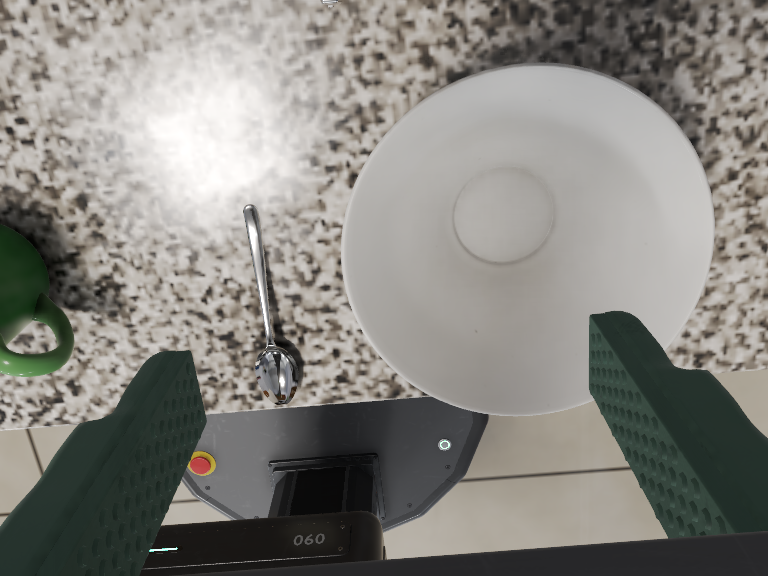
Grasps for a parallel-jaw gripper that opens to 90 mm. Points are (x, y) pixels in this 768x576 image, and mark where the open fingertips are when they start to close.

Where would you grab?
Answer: [[250, 322], [293, 323]]

